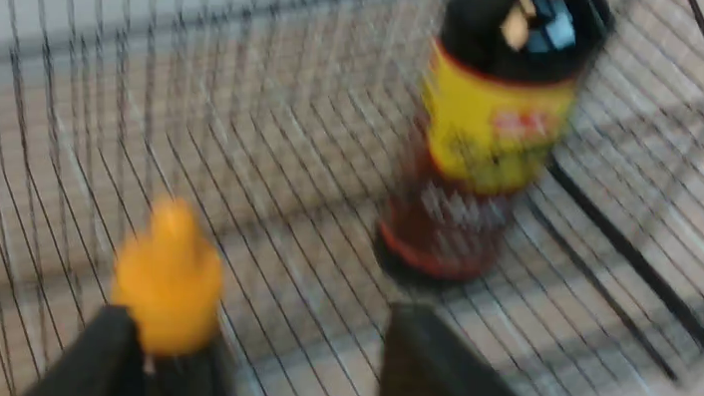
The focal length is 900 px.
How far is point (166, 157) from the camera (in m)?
0.571
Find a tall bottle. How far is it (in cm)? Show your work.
Pixel: (526, 25)
Opposite edges: (445, 8), (582, 71)
Size in the image = √((582 - 445)² + (71 - 8)²) = 151 px
Real size ≈ 5.9 cm
Distance = focal length · real size / size in the image = 900 · 5.9 / 151 = 35.2 cm
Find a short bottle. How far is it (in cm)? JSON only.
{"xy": [167, 287], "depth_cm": 28.3}
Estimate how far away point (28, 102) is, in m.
0.585
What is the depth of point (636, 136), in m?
0.612
